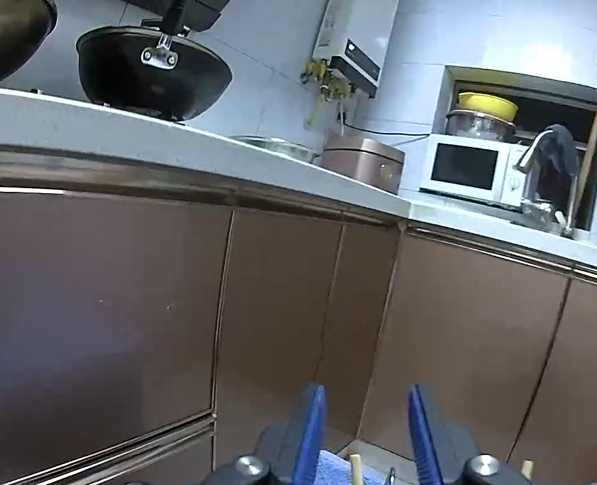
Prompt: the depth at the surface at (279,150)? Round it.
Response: Maybe 40 in.

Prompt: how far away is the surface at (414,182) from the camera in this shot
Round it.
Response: About 61 in from the camera.

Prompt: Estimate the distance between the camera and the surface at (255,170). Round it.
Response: The camera is 20 in from the surface at (255,170).

